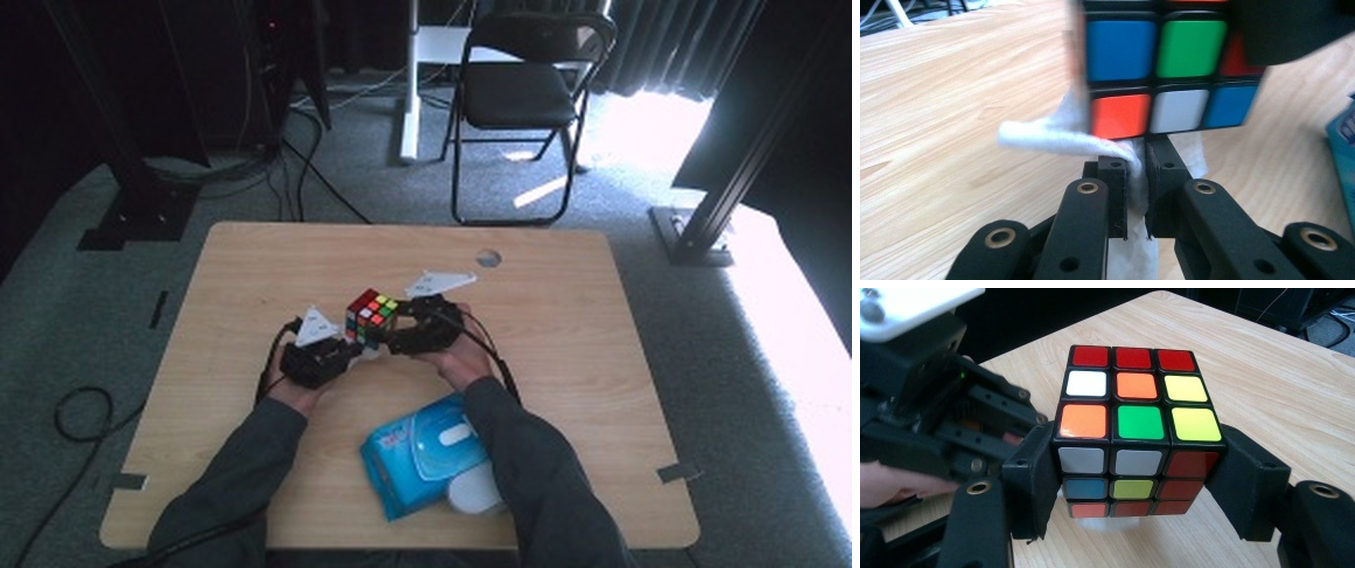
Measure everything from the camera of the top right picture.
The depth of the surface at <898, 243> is 137 mm.
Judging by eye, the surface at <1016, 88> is 228 mm from the camera.
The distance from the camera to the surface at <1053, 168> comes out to 174 mm.
